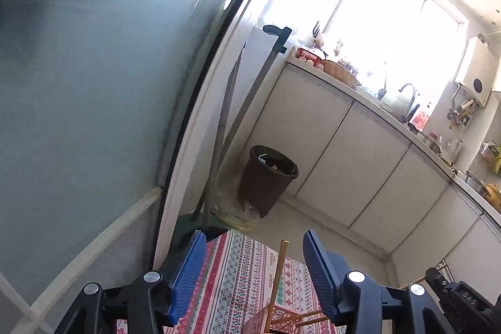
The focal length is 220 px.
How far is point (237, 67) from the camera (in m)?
0.441
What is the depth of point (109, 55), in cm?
11.2
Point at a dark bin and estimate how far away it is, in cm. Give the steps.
Position in the image: (263, 183)
Edge pixels: (244, 170), (283, 192)
Size in pixels = √((283 − 244)² + (192 − 170)²) = 45 px
Actual size ≈ 21.5 cm
Depth = focal length × actual size / size in pixels = 220 × 21.5 / 45 = 105.1 cm
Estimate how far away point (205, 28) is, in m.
0.197
